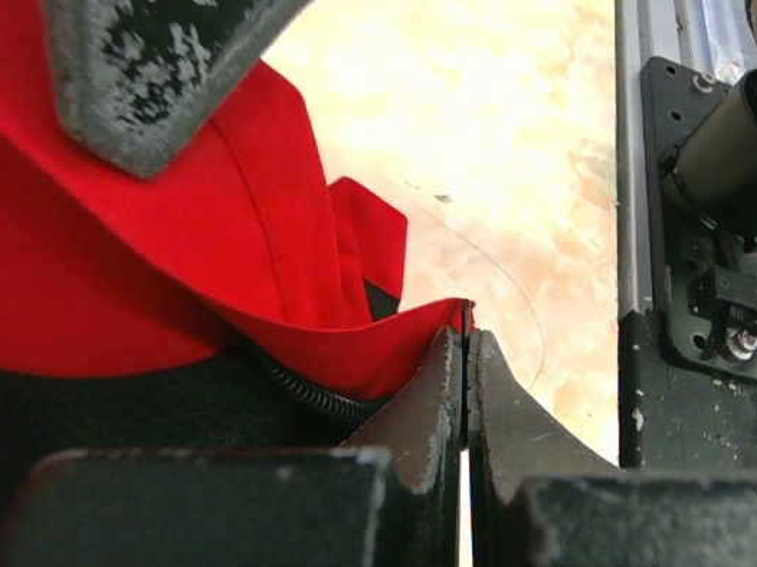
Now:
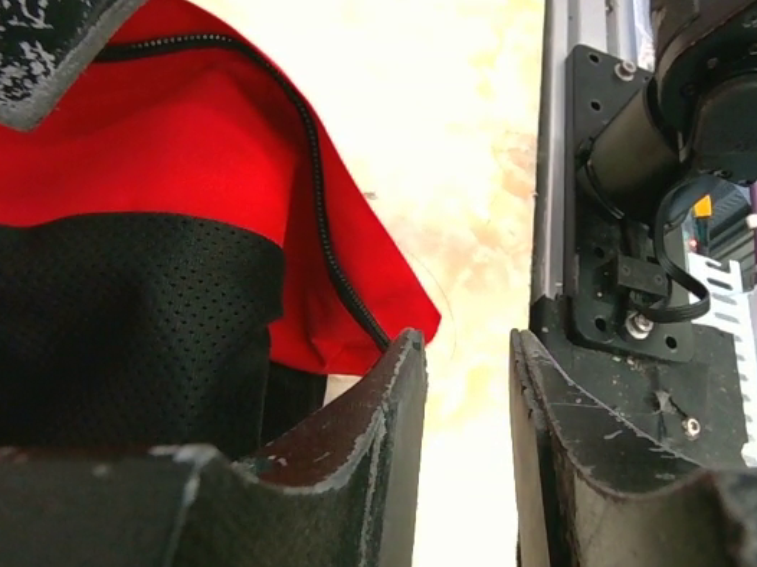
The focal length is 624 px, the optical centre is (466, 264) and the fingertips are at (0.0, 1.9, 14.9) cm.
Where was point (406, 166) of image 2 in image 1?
[480, 170]
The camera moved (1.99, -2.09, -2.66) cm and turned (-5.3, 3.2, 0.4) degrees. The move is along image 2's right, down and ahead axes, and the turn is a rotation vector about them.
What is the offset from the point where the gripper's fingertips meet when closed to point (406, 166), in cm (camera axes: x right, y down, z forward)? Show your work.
Match in image 1: (480, 170)
Lens distortion: small
Corrected for the turn = (480, 170) rotated by (5.3, -3.2, -0.4) degrees = (444, 110)
Parallax in y = 110 - 166 = -56 px
Pixels from centre = 110 - 264 = -154 px
Depth = (focal length * move down - pixels from centre * move ahead) / parallax = (624 * (-2.09) - (-154) * (-2.66)) / (-56) = (-1304.16 - 409.64) / (-56) = -1713.8 / (-56) = 30.6 cm
Right of the camera = (x - centre x) * depth / focal length = (406 - 466) * 30.6 / 624 = -2.9 cm
Down from the camera = (y - centre y) * depth / focal length = (166 - 264) * 30.6 / 624 = -4.8 cm
Offset = (right, down, depth) - fingertips = (-2.9, -4.8, 30.6) - (0.0, 1.9, 14.9) = (-2.9, -6.7, 15.7) cm
Is that point where the fingertips would close? no
